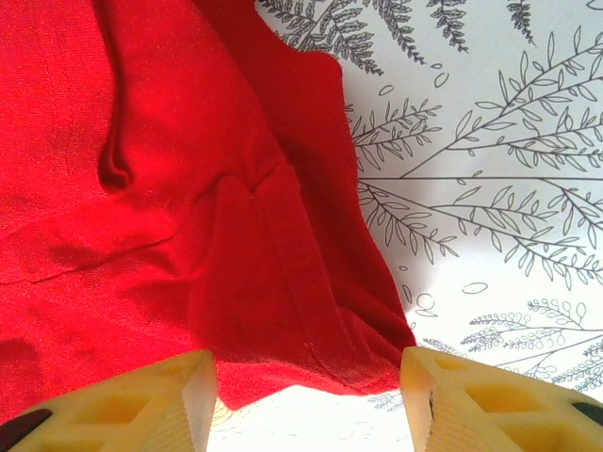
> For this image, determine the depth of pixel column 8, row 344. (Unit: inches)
~5.8 inches
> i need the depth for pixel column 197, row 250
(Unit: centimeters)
~11.4 centimeters
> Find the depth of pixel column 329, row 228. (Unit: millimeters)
~114 millimeters
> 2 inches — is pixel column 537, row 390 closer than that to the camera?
no
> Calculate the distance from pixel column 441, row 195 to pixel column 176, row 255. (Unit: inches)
~3.5 inches
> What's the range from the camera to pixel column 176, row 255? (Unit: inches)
~4.6 inches
